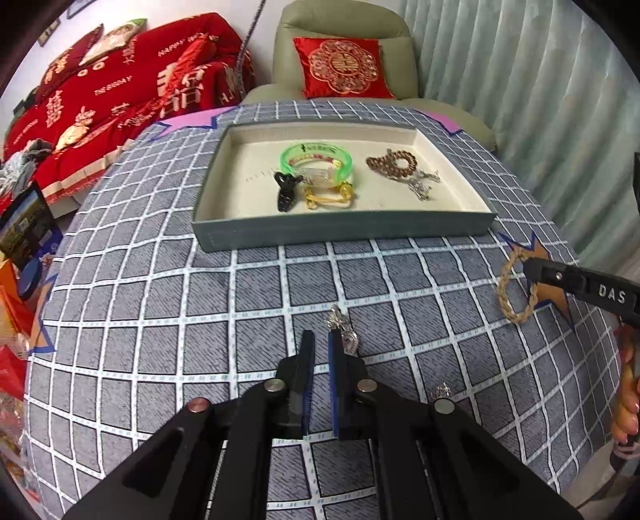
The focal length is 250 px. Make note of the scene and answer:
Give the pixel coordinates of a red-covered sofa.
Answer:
[100,92]

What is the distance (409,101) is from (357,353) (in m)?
1.20

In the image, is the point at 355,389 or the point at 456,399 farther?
the point at 456,399

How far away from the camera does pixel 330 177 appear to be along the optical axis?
0.23 meters

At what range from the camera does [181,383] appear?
0.13m

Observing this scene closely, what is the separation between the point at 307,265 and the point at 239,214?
86 mm

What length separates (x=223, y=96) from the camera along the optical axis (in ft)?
2.22

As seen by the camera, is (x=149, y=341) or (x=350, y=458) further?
(x=149, y=341)

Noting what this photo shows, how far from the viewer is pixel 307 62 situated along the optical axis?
0.78 meters

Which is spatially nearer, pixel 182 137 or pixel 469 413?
pixel 469 413

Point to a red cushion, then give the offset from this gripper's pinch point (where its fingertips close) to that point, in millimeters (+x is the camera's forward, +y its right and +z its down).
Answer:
(344, 66), offset (653, 92, -927)

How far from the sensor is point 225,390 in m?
0.13

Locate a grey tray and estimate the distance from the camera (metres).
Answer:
(344, 234), 0.201 metres

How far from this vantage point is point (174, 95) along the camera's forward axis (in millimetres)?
603

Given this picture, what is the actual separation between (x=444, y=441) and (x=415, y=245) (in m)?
0.19

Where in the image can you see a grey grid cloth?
[240,320]

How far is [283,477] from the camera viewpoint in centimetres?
10.5

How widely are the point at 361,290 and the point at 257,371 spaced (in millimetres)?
94

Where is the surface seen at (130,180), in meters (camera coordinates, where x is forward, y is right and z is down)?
(0.260, -0.280, -0.137)

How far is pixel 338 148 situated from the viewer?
0.835 ft

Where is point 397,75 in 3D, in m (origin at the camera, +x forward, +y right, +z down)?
(0.911, 0.381, -1.011)

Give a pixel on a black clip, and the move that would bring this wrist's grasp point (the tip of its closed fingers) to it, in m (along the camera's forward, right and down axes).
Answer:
[286,192], offset (0.092, -0.034, -0.111)

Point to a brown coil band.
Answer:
(394, 164)
